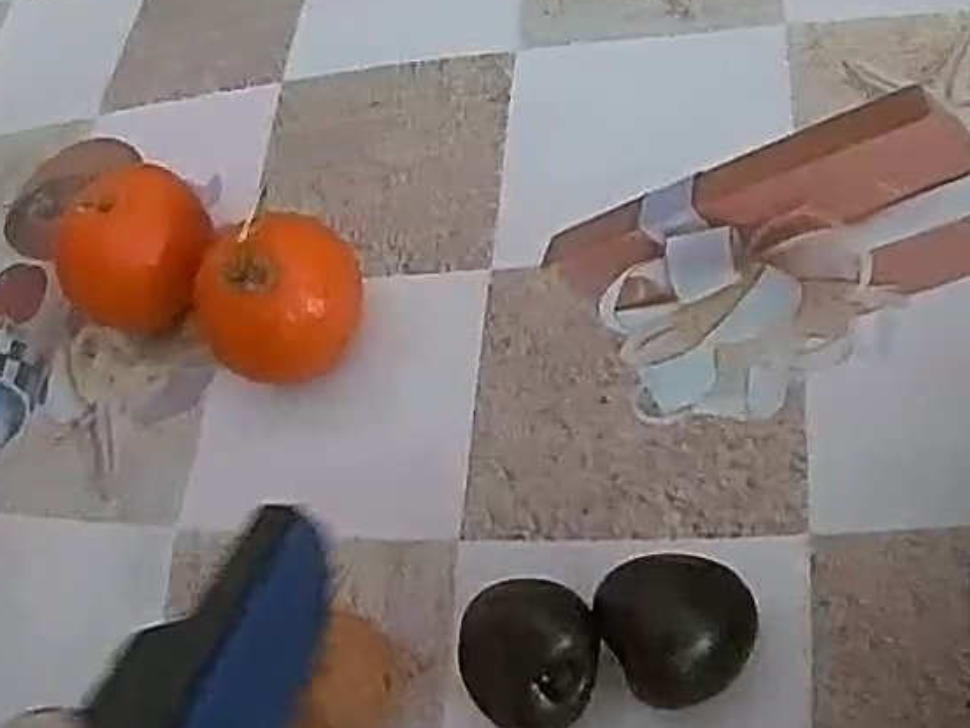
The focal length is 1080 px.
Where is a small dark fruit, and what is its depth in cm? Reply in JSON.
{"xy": [672, 614], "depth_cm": 16.5}
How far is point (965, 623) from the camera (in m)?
0.173
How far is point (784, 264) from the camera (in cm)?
21.9
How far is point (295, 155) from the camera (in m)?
0.263
